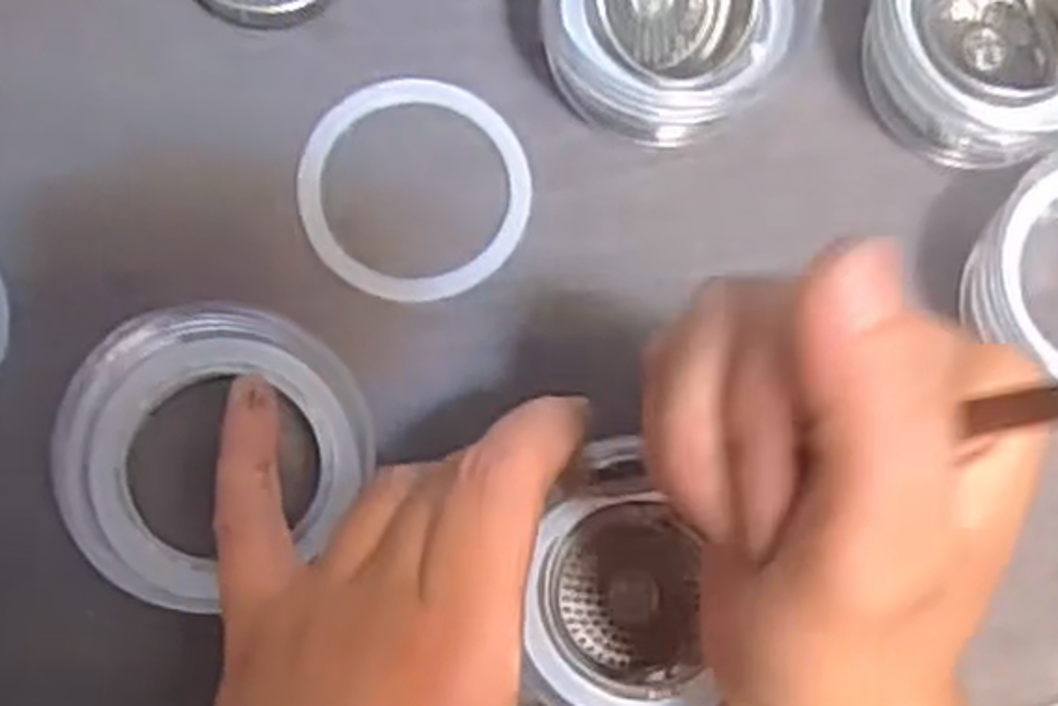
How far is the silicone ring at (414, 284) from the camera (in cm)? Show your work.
Endpoints: (295, 191), (533, 191)
Real size ≈ 6.1 cm
Size in the image = 533 − 295 = 238 px
Focal length ≈ 1340 px
Depth = focal length × real size / size in the image = 1340 × 6.1 / 238 = 34.3 cm
